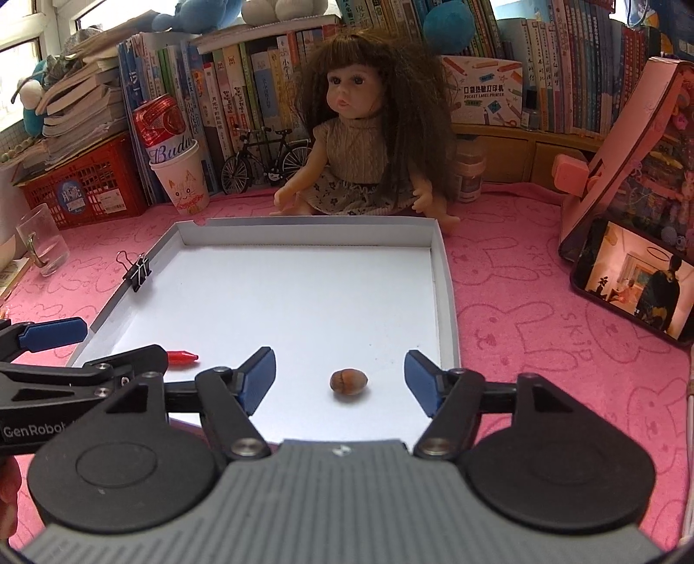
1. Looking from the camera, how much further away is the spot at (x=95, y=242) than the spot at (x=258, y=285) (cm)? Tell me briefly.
By about 12.6 cm.
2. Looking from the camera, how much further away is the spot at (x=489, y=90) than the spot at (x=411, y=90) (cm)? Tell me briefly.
By about 7.2 cm.
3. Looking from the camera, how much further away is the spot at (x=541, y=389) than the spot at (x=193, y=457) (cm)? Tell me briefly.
By about 2.5 cm.
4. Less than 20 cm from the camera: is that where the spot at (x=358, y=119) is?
No.
